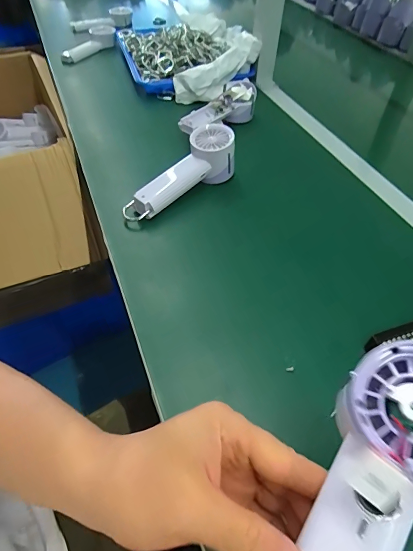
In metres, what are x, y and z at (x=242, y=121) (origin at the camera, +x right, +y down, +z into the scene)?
(0.065, -0.282, 0.684)

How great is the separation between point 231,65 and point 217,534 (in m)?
0.783

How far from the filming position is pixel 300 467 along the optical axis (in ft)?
0.678

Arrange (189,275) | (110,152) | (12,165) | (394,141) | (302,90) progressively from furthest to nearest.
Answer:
(302,90)
(394,141)
(110,152)
(12,165)
(189,275)

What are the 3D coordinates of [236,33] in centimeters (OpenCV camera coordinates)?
(6.7, -53.9, 83.4)

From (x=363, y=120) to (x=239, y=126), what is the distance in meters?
0.706

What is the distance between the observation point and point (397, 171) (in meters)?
1.130

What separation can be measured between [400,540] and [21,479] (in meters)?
0.230

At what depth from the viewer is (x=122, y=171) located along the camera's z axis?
704 millimetres

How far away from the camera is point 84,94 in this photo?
0.788 m

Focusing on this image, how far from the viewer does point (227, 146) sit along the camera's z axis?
519 millimetres

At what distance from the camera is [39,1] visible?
4.158ft

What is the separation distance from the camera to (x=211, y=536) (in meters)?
0.177

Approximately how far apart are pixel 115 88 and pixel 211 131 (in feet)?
1.192

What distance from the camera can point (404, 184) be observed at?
1.138 meters

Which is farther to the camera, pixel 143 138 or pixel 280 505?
pixel 143 138

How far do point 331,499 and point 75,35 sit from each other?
1174mm

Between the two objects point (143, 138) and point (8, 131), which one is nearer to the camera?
point (143, 138)

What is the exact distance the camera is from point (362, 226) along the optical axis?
52.8 centimetres

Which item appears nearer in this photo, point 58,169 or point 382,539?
point 382,539

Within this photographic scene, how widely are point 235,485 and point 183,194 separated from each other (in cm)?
38.7

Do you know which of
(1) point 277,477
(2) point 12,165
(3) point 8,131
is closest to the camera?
(1) point 277,477

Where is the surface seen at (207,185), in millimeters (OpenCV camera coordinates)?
(1, -131, 548)
